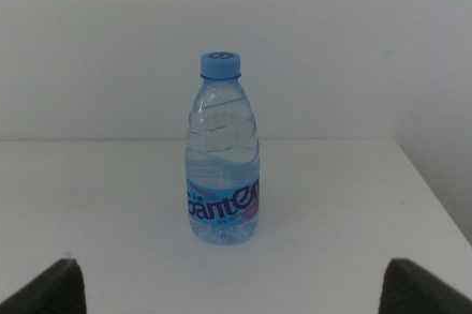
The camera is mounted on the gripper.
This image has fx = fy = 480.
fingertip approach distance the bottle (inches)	11.1
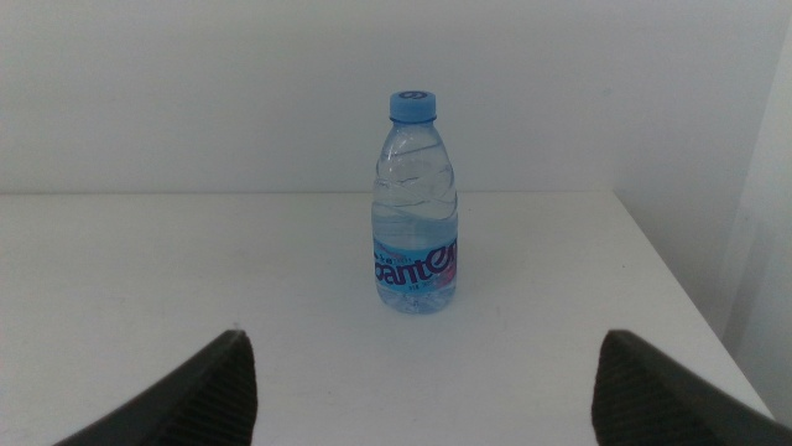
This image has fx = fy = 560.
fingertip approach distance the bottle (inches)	11.1
